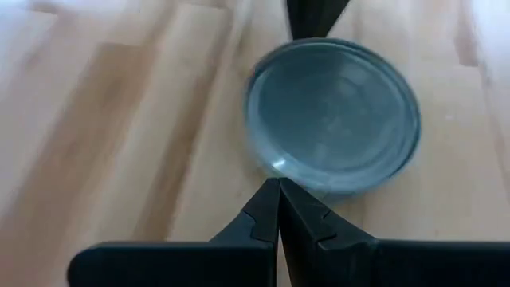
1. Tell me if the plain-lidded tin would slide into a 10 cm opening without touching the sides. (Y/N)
Y
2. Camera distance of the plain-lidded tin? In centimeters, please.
about 13.0 cm
